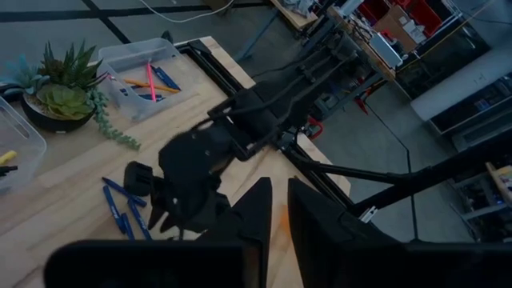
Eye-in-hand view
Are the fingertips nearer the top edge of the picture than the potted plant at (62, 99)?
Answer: no
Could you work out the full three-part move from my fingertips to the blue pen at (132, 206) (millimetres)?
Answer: left: 229 mm, then down: 197 mm, then forward: 288 mm
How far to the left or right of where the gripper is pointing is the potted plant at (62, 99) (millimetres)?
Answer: left: 312 mm
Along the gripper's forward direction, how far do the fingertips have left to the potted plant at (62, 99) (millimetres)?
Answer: 299 mm
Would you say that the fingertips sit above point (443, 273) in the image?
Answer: yes
